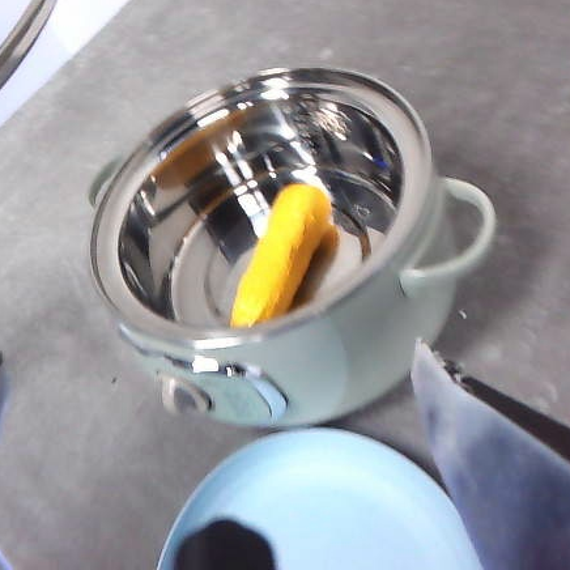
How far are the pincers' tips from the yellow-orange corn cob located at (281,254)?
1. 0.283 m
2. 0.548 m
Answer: 1
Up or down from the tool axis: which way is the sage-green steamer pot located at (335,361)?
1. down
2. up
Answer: 1
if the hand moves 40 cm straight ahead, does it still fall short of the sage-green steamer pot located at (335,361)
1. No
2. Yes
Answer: 1
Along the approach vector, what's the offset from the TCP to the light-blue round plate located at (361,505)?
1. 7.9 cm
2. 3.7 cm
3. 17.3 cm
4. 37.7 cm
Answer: 3
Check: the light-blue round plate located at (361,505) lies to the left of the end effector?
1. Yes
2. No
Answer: 2
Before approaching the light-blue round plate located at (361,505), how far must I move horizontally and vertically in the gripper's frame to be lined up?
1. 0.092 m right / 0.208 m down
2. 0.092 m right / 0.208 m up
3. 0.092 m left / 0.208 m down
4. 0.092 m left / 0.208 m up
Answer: 1
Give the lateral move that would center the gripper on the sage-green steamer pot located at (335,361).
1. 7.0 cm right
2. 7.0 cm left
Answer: 1
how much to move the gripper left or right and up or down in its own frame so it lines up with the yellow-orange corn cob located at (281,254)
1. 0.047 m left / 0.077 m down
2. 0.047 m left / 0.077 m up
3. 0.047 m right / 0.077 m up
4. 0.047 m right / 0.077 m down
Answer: 4
